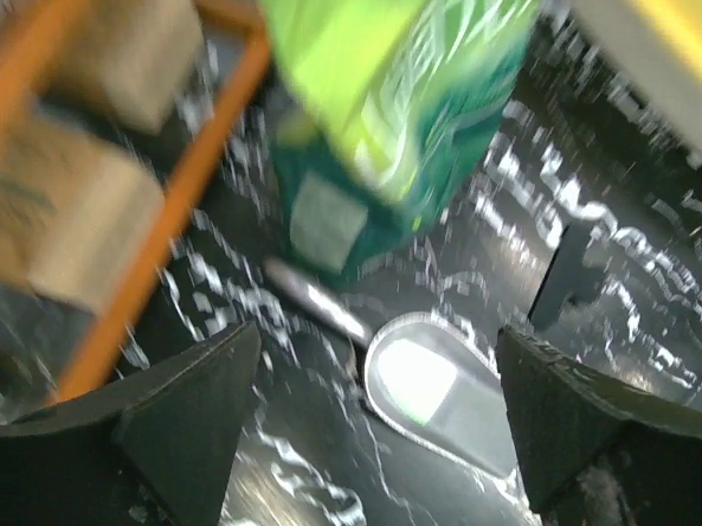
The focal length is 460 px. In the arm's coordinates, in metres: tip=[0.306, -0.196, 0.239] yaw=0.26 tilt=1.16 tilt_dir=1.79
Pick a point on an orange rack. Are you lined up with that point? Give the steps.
Orange rack: at (36, 40)
Going straight down, the gripper lands at: (345, 378)
Offset right in the image ≈ -0.163 m
Offset up in the image ≈ 0.147 m
Image right, in the arm's axes = (cos(yaw), sin(yaw)) = (cos(0.26), sin(0.26)) = (0.966, 0.257)
Image up, in the arm's axes = (-sin(yaw), cos(yaw)) = (-0.257, 0.966)
Move = offset right × image right + offset up × image up = -0.163 × (0.966, 0.257) + 0.147 × (-0.257, 0.966) = (-0.195, 0.100) m
Goal = tip + move = (0.306, -0.196) + (-0.195, 0.100) = (0.111, -0.096) m
Distance to move = √((-0.195)² + 0.100²) = 0.219 m
Lined up (within 0.02 m)? 0.219 ≥ 0.02, so no
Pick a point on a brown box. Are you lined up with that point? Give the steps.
Brown box: at (79, 203)
Going straight down, the gripper lands at: (345, 378)
Offset right in the image ≈ -0.177 m
Offset up in the image ≈ 0.101 m
Image right, in the arm's axes = (cos(yaw), sin(yaw)) = (cos(0.26), sin(0.26)) = (0.966, 0.257)
Image up, in the arm's axes = (-sin(yaw), cos(yaw)) = (-0.257, 0.966)
Move = offset right × image right + offset up × image up = -0.177 × (0.966, 0.257) + 0.101 × (-0.257, 0.966) = (-0.197, 0.052) m
Goal = tip + move = (0.306, -0.196) + (-0.197, 0.052) = (0.109, -0.144) m
Distance to move = √((-0.197)² + 0.052²) = 0.204 m
Lined up (within 0.02 m)? 0.204 ≥ 0.02, so no
